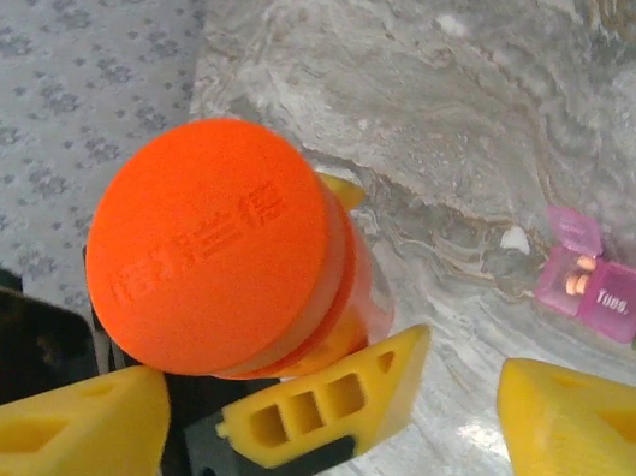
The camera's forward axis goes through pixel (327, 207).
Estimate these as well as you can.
Using the camera axes x right, y up, z backward, what are the x, y, z coordinates of the small white fleck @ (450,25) in millimeters?
=> (99, 147, -377)
